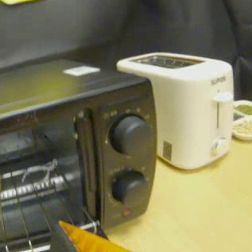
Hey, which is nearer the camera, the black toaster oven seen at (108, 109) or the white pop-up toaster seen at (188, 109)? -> The black toaster oven is closer.
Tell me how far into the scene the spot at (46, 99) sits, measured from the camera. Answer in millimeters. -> 192mm or so.
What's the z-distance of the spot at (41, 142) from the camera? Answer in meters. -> About 0.378m.
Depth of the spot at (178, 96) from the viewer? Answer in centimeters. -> Depth: 35.9cm.
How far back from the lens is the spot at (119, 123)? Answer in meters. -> The spot at (119, 123) sits about 0.221m away.
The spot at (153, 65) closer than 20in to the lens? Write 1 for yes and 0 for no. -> 1
